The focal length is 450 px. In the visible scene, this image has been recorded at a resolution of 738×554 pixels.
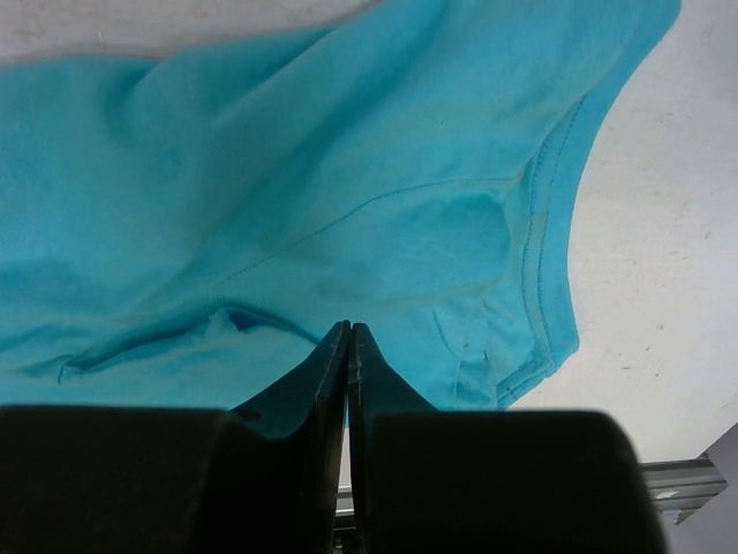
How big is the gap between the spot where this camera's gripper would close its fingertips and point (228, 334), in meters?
0.056

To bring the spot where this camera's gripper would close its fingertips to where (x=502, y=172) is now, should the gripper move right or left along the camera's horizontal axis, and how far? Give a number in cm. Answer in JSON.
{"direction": "right", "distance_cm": 5.6}

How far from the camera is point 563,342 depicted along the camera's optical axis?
0.247 m

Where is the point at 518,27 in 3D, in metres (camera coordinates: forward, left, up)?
(0.122, -0.041, 0.070)

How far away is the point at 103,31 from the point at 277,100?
5.4cm

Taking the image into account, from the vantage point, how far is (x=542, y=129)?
0.155 metres

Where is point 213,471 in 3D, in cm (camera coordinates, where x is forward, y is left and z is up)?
(3.2, 1.1, -1.3)

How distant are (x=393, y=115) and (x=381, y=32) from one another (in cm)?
2.4

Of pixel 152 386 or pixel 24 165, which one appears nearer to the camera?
pixel 24 165

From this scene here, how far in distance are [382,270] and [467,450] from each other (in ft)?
0.474

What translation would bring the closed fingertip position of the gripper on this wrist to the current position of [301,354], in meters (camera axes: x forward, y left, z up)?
(0.052, 0.024, -0.015)

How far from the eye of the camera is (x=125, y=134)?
0.448ft

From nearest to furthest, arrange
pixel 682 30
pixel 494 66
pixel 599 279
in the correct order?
pixel 494 66 → pixel 682 30 → pixel 599 279

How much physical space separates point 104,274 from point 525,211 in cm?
16.7

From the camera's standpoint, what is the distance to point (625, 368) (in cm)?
29.0

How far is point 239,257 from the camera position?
16.8 centimetres

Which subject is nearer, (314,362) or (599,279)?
(314,362)

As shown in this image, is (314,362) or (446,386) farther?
(446,386)

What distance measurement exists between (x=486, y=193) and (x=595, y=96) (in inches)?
2.03

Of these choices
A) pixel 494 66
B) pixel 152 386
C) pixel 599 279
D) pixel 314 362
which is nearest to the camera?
pixel 314 362

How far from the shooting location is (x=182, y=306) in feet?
0.579

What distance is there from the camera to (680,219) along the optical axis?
0.214 m

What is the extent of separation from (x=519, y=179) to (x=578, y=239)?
56 mm

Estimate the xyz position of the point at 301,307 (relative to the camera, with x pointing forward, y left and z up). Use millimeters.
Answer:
(185, 28, -10)

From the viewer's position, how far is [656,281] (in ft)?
0.785

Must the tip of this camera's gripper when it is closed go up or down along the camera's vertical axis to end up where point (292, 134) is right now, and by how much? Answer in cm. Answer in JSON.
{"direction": "up", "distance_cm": 6.4}

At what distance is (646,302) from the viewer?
250 mm
